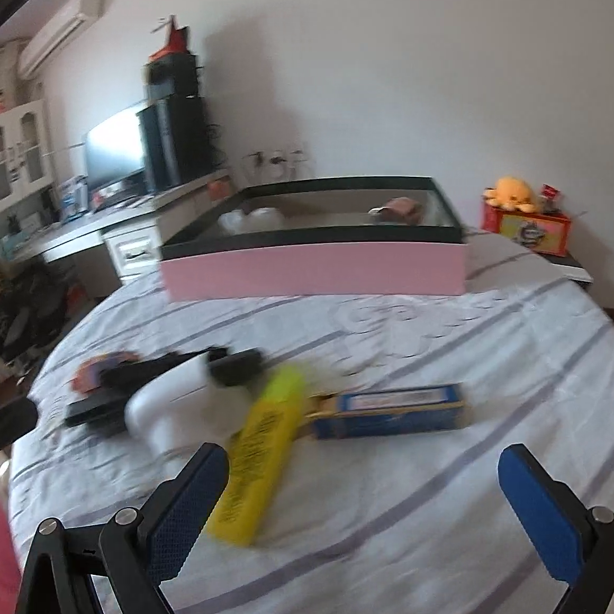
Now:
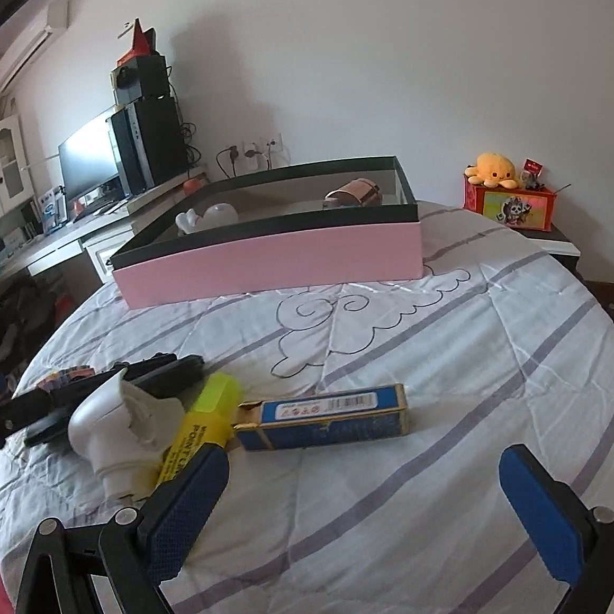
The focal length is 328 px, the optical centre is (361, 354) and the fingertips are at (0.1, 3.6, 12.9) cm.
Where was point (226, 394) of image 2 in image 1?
[295, 385]
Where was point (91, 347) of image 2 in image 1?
[131, 335]
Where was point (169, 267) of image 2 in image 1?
[216, 263]
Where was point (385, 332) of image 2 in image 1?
[436, 340]
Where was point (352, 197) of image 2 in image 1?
[397, 214]
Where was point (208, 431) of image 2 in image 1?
[285, 417]
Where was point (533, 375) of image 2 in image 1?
[563, 383]
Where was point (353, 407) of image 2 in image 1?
[423, 400]
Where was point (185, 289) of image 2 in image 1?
[232, 286]
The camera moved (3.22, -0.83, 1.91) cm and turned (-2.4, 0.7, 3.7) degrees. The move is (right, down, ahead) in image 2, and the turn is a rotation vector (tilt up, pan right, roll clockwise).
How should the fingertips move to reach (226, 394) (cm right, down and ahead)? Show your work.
In image 1: (295, 385)
Lens distortion: too large to triangulate
Estimated depth ≈ 15.7 cm
Right of the camera ≈ -6.9 cm
Down from the camera ≈ 2.0 cm
From the fingertips = (right, down, depth) − fingertips = (-6.9, 2.0, 15.7) − (0.1, 3.6, 12.9) = (-7.0, -1.6, 2.8) cm
Would the fingertips close on that exact spot? no
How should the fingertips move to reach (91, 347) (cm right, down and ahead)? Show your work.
In image 1: (131, 335)
Lens distortion: too large to triangulate
Estimated depth ≈ 22.2 cm
Right of the camera ≈ -24.5 cm
Down from the camera ≈ -0.6 cm
From the fingertips = (right, down, depth) − fingertips = (-24.5, -0.6, 22.2) − (0.1, 3.6, 12.9) = (-24.6, -4.2, 9.3) cm
Would the fingertips close on that exact spot? no
